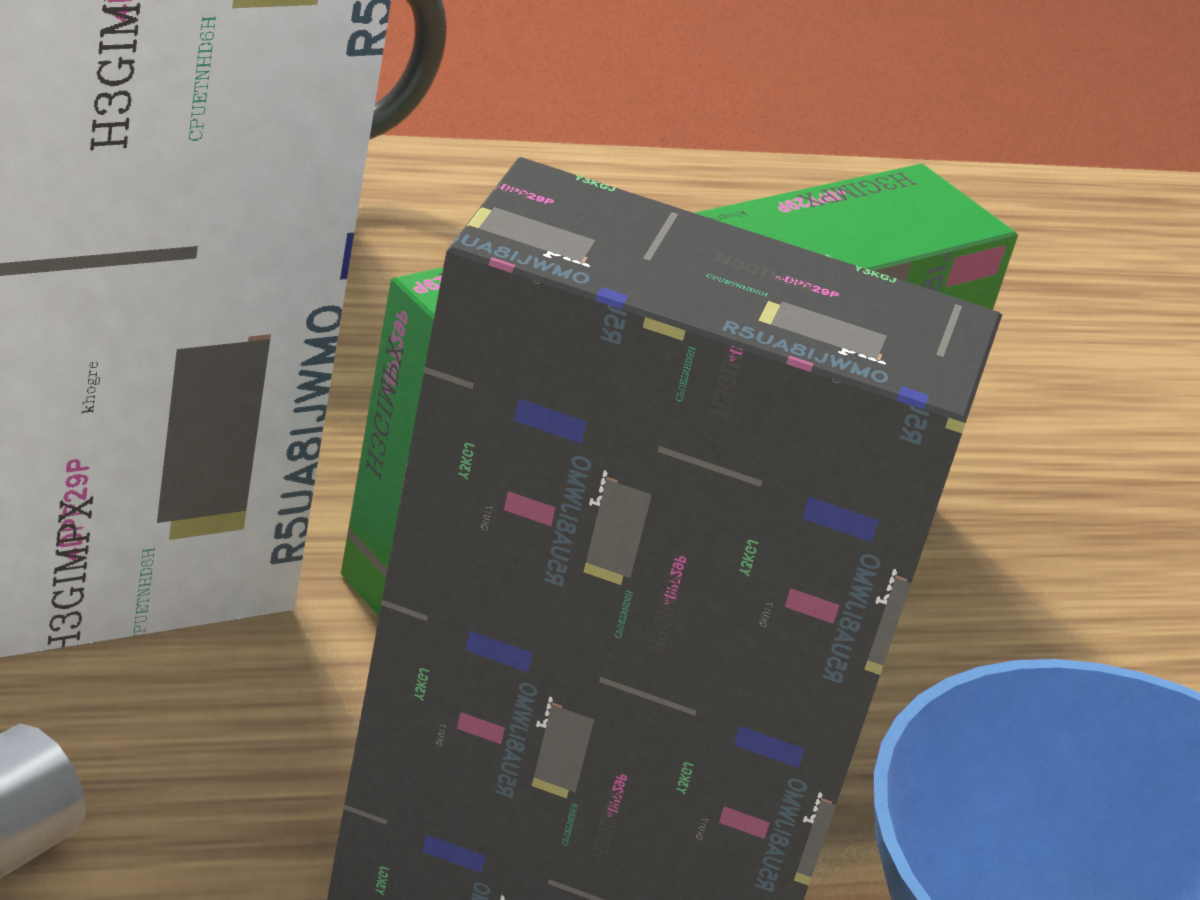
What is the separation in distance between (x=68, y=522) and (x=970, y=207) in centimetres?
25.6

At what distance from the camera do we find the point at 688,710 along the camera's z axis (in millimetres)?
472

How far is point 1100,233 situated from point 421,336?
14.41 inches

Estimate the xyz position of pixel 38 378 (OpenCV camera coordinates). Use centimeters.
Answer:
(-12.2, -1.6, 54.2)

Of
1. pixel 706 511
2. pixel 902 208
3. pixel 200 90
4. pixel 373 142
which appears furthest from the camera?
pixel 373 142

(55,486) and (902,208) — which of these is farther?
(902,208)

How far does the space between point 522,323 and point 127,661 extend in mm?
198

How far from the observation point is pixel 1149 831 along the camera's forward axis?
595 millimetres

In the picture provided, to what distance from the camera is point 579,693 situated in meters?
0.48

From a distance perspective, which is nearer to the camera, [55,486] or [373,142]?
[55,486]

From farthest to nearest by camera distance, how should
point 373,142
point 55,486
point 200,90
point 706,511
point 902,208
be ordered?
point 373,142
point 902,208
point 55,486
point 200,90
point 706,511

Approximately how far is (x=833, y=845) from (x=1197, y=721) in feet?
0.30

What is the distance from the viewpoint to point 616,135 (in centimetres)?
229.3

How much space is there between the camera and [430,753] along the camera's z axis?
0.50 meters

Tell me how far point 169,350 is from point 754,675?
167 millimetres

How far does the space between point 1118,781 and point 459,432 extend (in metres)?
0.22

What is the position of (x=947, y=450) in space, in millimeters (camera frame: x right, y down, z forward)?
(60, 0, 427)

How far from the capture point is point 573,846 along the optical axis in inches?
19.65

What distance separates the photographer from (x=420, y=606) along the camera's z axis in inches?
18.84

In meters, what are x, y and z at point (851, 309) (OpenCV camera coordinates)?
(0.045, -0.025, 0.445)

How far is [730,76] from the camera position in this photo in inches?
96.04

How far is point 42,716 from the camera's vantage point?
0.57 m
